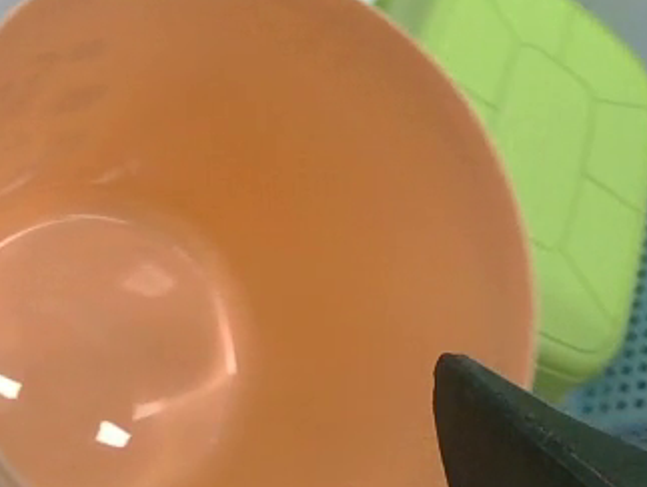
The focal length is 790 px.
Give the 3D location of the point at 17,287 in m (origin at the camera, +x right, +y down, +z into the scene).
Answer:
(-0.181, 0.026, 0.446)

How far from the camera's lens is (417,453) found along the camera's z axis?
333mm

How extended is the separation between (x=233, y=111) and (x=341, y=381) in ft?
0.483

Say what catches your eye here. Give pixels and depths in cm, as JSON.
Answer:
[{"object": "orange container", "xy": [249, 183], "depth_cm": 43.1}]

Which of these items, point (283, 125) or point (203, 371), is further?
point (203, 371)

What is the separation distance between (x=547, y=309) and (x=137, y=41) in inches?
13.98

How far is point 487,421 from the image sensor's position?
0.397 ft

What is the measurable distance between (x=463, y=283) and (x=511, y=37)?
34.0cm

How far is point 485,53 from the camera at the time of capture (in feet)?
2.004

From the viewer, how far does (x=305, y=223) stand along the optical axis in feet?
1.390

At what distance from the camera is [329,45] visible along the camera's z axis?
0.342 m

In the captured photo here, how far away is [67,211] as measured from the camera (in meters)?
0.462

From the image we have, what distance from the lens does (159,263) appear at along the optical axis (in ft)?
1.616

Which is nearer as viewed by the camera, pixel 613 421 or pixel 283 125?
pixel 283 125

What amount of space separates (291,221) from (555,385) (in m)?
0.267

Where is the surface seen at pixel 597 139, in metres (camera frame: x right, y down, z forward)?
(0.214, -0.082, 0.648)

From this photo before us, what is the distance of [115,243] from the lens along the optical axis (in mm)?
481

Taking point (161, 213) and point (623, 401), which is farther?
point (623, 401)
